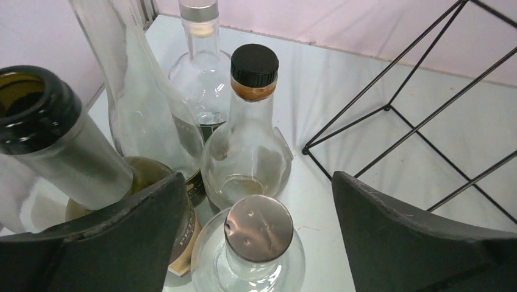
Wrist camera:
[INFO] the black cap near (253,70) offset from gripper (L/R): 1 mm left.
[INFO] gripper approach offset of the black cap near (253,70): 45 mm.
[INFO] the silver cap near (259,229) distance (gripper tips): 36 mm.
